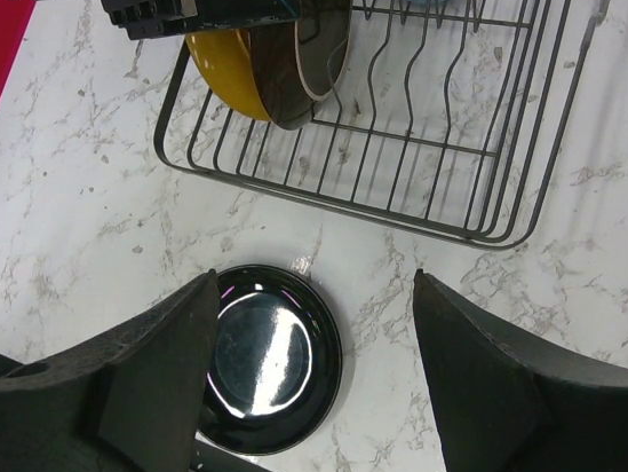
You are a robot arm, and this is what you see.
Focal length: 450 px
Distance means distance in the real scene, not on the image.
Query: For the log: distance between the spot at pixel (450, 33) and the spot at pixel (98, 418)?
Result: Approximately 40.1 centimetres.
Query: How far away from the viewer does the spot at pixel (20, 466) sit?
Result: Approximately 5.7 centimetres.
Query: Report the depth value at the spot at pixel (476, 421).
Result: About 9.0 centimetres.
Query: how about the spot at pixel (450, 33), is it farther than 90 centimetres from the camera
(yes/no)
Result: no
Query: how far the spot at pixel (25, 328) from the spot at pixel (476, 421)
Result: I get 48.6 centimetres.
Query: Judge whether the spot at pixel (98, 418) lies more than 9 centimetres away from the camera. (yes/no)
Result: no
